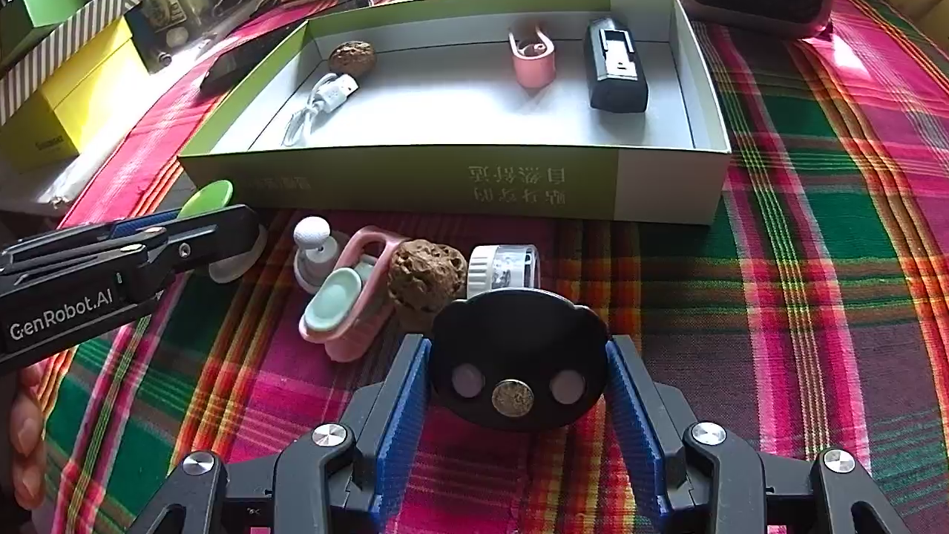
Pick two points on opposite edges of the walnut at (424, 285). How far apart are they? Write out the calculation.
True span ≈ 2.4 cm
Endpoints: (415, 323), (435, 243)
Span in the image = √((435 - 415)² + (323 - 243)²) = 82 px
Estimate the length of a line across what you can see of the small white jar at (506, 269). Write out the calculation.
True span ≈ 2.0 cm
Endpoints: (467, 273), (538, 266)
Span in the image = √((538 - 467)² + (273 - 266)²) = 71 px
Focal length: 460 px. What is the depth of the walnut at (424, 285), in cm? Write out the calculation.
Depth = focal length × true span / span in the image = 460 × 2.4 / 82 = 13.5 cm
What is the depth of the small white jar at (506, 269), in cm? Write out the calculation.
Depth = focal length × true span / span in the image = 460 × 2.0 / 71 = 13.0 cm
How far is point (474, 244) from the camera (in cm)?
16.8
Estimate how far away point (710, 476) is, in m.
0.066
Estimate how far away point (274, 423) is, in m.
0.128
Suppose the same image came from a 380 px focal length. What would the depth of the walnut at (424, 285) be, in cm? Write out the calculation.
Depth = focal length × true span / span in the image = 380 × 2.4 / 82 = 11.1 cm
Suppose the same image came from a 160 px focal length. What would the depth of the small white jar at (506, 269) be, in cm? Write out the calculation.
Depth = focal length × true span / span in the image = 160 × 2.0 / 71 = 4.5 cm
